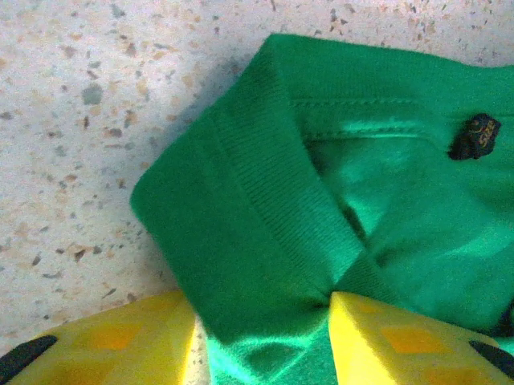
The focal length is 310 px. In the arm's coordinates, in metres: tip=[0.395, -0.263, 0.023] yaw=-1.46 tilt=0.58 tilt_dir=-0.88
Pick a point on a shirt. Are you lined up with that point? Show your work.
Shirt: pixel (265, 208)
Spot straight below the gripper: (261, 306)
Offset right in the picture: about -0.001 m
Offset up in the picture: about 0.030 m
Picture right, in the arm's axes = (cos(yaw), sin(yaw)) = (cos(-1.46), sin(-1.46)) = (0.111, -0.994)
Picture up, in the arm's axes = (-sin(yaw), cos(yaw)) = (0.994, 0.111)
Move = offset right * picture right + offset up * picture up = -0.001 * (0.111, -0.994) + 0.030 * (0.994, 0.111) = (0.030, 0.004) m
Goal = tip + move = (0.395, -0.263) + (0.030, 0.004) = (0.425, -0.259) m
Length of the move = sqrt(0.030^2 + 0.004^2) = 0.030 m
Lined up (within 0.02 m)? 0.030 >= 0.02, so no
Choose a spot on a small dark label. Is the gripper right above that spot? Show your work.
Small dark label: pixel (474, 136)
Spot straight below the gripper: (261, 306)
Offset right in the picture: about 0.088 m
Offset up in the picture: about 0.050 m
Picture right, in the arm's axes = (cos(yaw), sin(yaw)) = (cos(-1.46), sin(-1.46)) = (0.111, -0.994)
Picture up, in the arm's axes = (-sin(yaw), cos(yaw)) = (0.994, 0.111)
Move = offset right * picture right + offset up * picture up = 0.088 * (0.111, -0.994) + 0.050 * (0.994, 0.111) = (0.059, -0.082) m
Goal = tip + move = (0.395, -0.263) + (0.059, -0.082) = (0.454, -0.345) m
Length of the move = sqrt(0.059^2 + (-0.082)^2) = 0.101 m
Lined up (within 0.02 m)? 0.101 >= 0.02, so no
